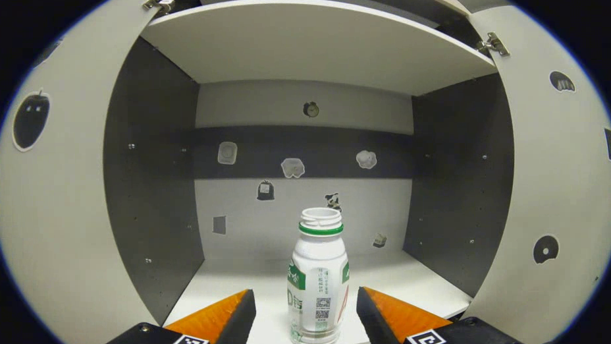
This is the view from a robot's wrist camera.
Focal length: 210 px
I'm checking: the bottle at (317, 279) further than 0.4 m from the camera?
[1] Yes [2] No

[2] No

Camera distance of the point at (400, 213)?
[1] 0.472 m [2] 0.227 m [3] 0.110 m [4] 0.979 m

[1] 0.472 m

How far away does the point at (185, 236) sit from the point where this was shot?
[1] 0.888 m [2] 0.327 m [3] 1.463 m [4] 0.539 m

[2] 0.327 m

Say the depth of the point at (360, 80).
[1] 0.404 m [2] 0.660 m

[1] 0.404 m

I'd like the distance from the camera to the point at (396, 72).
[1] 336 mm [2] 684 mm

[1] 336 mm

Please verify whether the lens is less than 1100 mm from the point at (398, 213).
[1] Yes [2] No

[1] Yes

